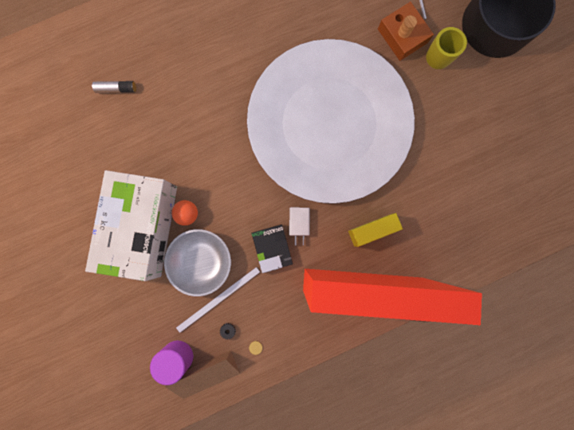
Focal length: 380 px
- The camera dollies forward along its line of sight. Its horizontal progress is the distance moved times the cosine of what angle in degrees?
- 86°.
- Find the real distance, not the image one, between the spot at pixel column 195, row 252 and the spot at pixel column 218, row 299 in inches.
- 3 inches.
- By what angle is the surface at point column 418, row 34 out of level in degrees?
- 0°.
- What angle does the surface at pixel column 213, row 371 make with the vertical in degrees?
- 41°.
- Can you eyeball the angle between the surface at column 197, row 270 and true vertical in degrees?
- 90°.
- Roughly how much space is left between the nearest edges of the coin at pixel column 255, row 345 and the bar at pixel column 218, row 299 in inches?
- 3 inches.
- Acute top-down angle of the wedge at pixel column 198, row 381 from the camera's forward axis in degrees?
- 63°.
